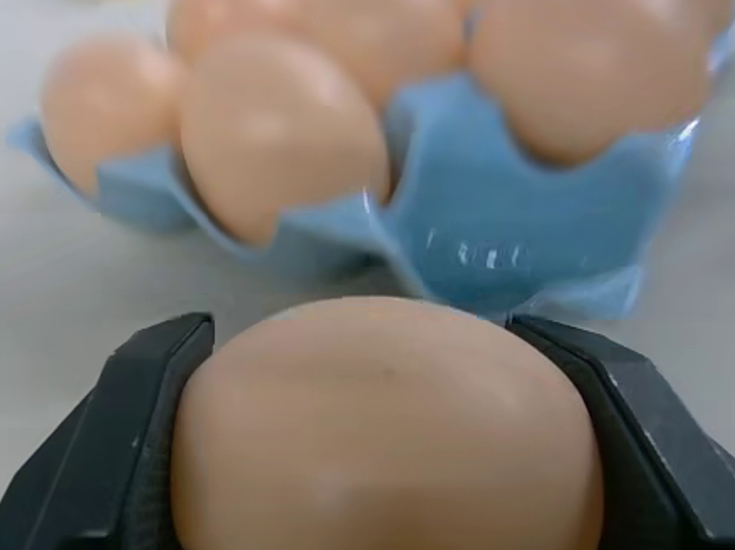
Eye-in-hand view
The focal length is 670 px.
<question>Distance of the point at <638, 227> relative to the carton seen at <490, 233>? In metres, please. Reply in plain English.</question>
<answer>Around 0.028 meters.</answer>
<question>Give the depth of the point at <277, 391> relative to the camera. In metres, please. Reply in plain English.</question>
<answer>Roughly 0.068 meters from the viewpoint.</answer>
<question>Distance, the point at <301, 466> to the point at <381, 238>? In metres, please. Reply in plain English.</question>
<answer>0.063 meters or so.</answer>
<question>please estimate depth for the point at <631, 170>
In metres, please. Reply in plain English.</question>
<answer>0.131 meters or so.</answer>
